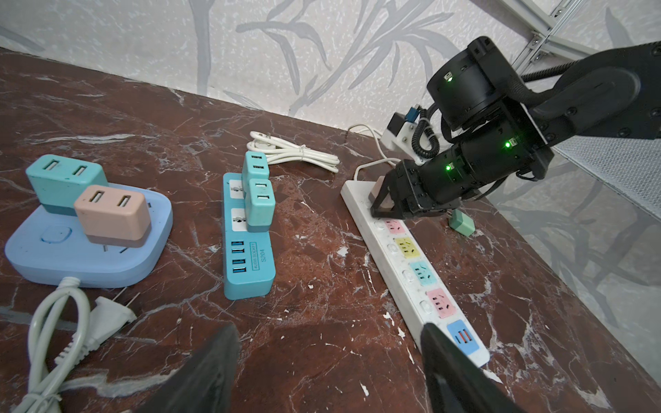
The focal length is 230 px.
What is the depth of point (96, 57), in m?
0.435
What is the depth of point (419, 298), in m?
0.303
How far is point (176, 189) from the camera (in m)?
0.312
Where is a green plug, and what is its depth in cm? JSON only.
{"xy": [462, 224], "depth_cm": 49.4}
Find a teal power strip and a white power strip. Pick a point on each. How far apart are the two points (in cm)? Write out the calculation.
Teal power strip: pixel (249, 251), depth ≈ 25.7 cm
White power strip: pixel (425, 303), depth ≈ 30.2 cm
Offset across the image ≈ 22.6 cm
Depth offset = 30.2 − 25.7 = 4.5 cm
Total distance = √(offset across the image² + depth offset²) = √(22.6² + 4.5²) = 23.0 cm
